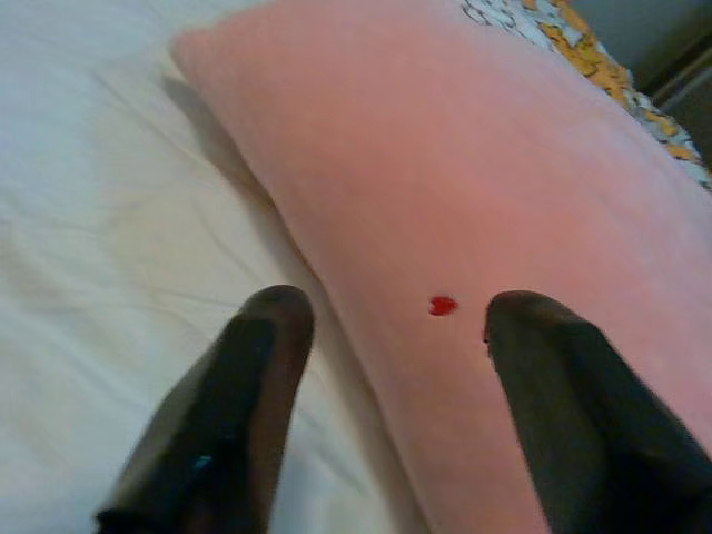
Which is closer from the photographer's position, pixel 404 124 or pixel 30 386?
pixel 30 386

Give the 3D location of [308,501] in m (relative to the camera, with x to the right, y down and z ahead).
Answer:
(-0.024, 0.106, 0.207)

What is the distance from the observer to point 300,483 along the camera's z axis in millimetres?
209

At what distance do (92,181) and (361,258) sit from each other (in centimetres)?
15.0

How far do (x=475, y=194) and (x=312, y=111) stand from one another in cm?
9.8

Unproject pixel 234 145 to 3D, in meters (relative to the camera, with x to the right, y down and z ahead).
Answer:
(-0.083, -0.081, 0.298)

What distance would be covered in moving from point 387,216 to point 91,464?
157mm

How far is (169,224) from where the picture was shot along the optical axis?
0.248m

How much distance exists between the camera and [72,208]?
22.4 cm

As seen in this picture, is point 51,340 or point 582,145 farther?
point 582,145

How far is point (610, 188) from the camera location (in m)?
0.224

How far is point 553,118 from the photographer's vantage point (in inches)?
9.53

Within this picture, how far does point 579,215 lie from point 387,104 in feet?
0.348

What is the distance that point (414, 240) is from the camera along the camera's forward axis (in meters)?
0.200

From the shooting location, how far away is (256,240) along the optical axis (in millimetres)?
268

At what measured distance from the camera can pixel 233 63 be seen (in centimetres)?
27.6

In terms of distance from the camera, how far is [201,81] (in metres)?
0.294

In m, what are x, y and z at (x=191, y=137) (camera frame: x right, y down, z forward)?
(-0.108, -0.083, 0.288)

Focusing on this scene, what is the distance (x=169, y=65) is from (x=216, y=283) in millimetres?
175

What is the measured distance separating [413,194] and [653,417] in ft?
0.508

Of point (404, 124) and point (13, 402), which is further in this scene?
point (404, 124)
